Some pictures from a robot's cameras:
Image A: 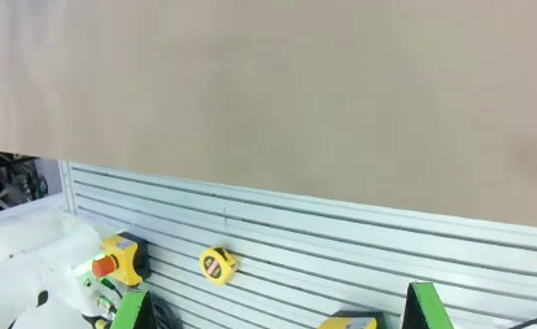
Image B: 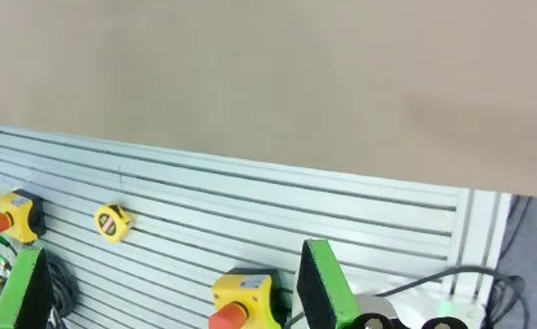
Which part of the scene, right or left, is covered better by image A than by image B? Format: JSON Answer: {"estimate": "left"}
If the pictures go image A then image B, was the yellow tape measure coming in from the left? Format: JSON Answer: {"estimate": "no"}
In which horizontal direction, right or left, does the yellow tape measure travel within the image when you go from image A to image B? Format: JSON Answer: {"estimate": "left"}
